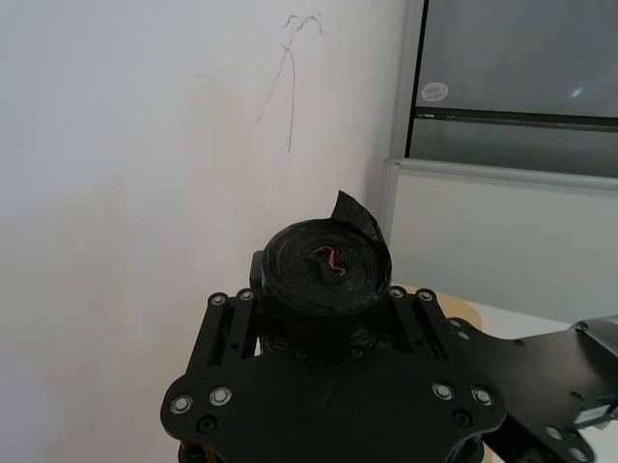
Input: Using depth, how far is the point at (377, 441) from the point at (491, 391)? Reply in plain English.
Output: The Euclidean distance from the point at (377, 441) to the point at (491, 391) measures 3.7 cm.
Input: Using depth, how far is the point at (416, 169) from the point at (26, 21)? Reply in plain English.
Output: The Euclidean distance from the point at (416, 169) to the point at (26, 21) measures 67.7 cm.
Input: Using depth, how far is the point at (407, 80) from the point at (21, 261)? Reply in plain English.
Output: The Euclidean distance from the point at (407, 80) to the point at (21, 261) measures 93.3 cm.
